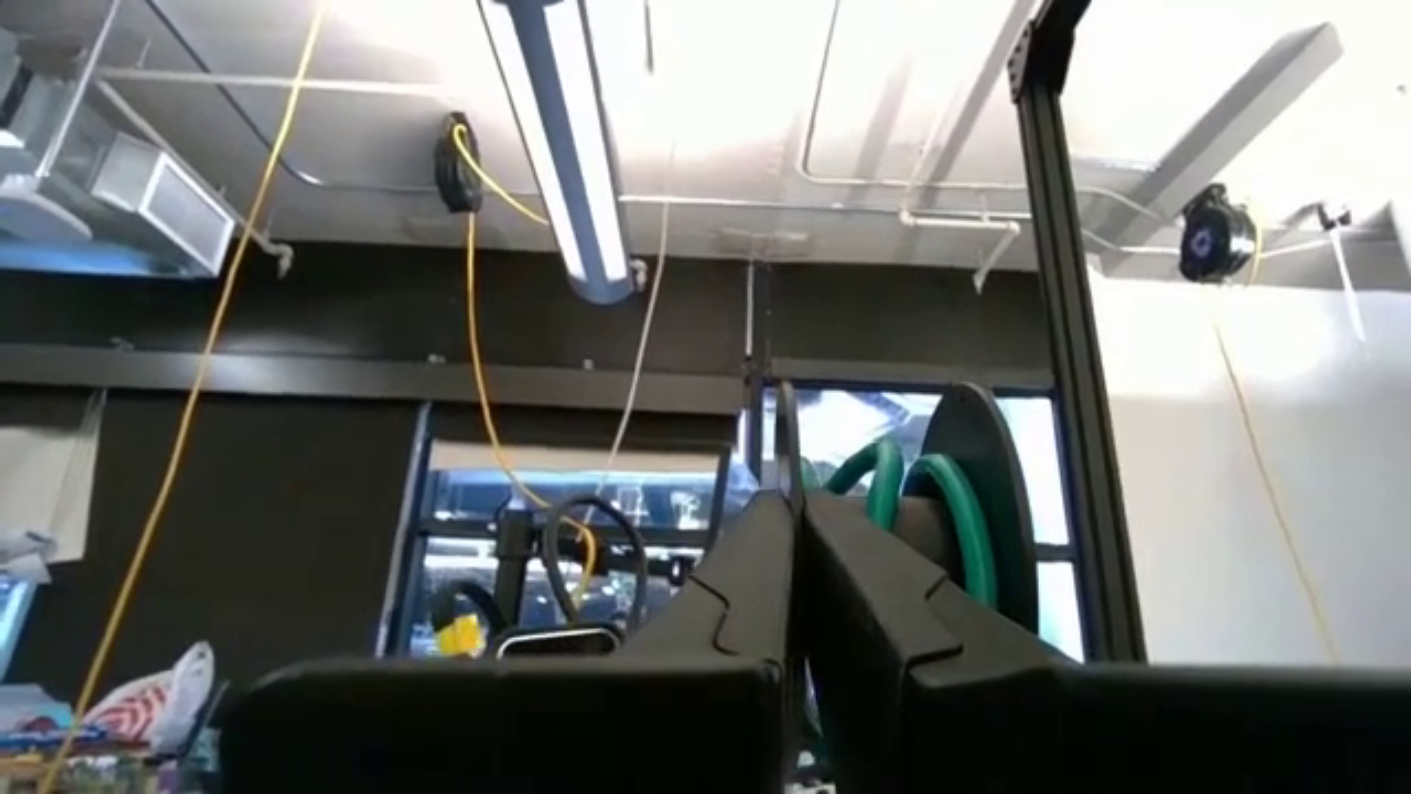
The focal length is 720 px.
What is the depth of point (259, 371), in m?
3.350
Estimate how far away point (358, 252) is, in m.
3.586
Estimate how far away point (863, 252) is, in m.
3.533
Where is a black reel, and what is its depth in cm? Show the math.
Position in the image: (1222, 234)
Edge pixels: (1218, 184), (1218, 281)
Size in the image = 281 - 184 = 97 px
Real size ≈ 35.5 cm
Distance = focal length · real size / size in the image = 720 · 35.5 / 97 = 263.5 cm
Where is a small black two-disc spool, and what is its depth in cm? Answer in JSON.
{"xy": [785, 475], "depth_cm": 11.0}
